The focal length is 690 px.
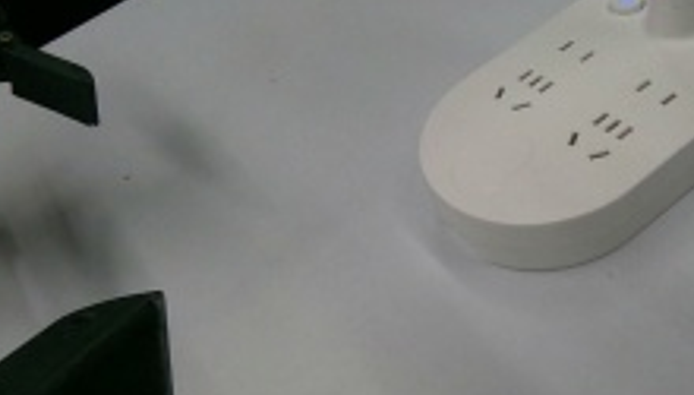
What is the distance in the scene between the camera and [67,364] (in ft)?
0.243

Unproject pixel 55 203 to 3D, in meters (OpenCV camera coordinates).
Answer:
(-0.158, 0.005, 0.397)

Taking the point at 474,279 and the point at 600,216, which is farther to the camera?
the point at 474,279

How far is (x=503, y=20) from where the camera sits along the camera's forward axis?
37.6cm

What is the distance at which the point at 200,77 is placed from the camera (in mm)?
435

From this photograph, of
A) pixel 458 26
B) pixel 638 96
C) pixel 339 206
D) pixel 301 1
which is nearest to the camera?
pixel 638 96

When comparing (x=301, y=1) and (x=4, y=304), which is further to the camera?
(x=301, y=1)

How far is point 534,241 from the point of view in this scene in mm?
248

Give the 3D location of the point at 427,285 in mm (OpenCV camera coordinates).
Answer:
(33, 36, 276)

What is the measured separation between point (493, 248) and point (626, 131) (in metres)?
0.068

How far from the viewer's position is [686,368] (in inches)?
8.53

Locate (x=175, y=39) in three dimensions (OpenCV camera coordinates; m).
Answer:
(-0.110, -0.102, 0.474)

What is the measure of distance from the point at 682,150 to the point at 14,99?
1.387 ft

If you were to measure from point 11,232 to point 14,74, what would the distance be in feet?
0.357

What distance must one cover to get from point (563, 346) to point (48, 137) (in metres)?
0.340

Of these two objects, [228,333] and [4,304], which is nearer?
[228,333]

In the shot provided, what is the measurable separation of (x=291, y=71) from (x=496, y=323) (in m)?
0.214

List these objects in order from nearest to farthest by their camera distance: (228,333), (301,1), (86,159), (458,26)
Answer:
(228,333) → (458,26) → (86,159) → (301,1)

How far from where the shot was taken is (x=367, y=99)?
0.369m

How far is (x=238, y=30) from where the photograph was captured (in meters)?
0.458

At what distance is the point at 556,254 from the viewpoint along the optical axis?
0.824 feet

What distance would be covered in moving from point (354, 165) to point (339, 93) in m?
0.060

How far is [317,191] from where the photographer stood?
0.336 meters
